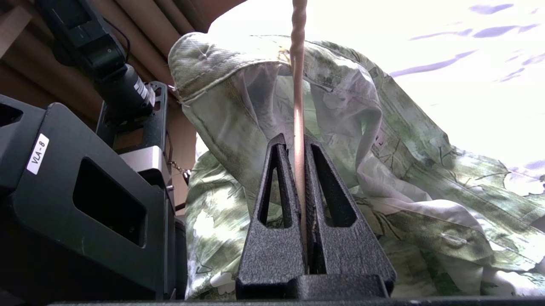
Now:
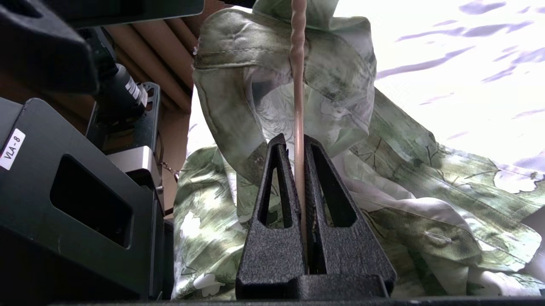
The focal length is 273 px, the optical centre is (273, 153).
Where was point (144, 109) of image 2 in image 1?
[152, 108]
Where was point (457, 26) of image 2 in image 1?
[466, 28]
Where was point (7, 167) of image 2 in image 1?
[35, 172]
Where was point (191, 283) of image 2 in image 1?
[208, 281]
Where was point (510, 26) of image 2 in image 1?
[519, 27]
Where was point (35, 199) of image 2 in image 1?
[59, 202]
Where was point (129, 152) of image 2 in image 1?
[140, 152]
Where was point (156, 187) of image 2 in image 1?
[167, 186]
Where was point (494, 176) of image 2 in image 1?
[504, 177]
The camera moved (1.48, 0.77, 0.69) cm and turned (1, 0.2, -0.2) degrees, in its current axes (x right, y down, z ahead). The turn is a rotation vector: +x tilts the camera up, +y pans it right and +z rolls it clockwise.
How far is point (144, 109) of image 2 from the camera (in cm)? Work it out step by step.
Match in image 1: (152, 108)
Lens distortion: small
Without the rotation = (152, 108) rotated by (-1, -0.2, 0.2) degrees = (151, 112)
Parallax in x = 151 - 144 = 7 px, too small to triangulate
Depth: about 61.6 cm
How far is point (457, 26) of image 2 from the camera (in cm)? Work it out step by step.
Match in image 1: (466, 28)
Lens distortion: small
Without the rotation = (466, 28) rotated by (-1, -0.2, 0.2) degrees = (464, 35)
Parallax in y = 35 - 26 = 9 px, too small to triangulate
Depth: about 38.4 cm
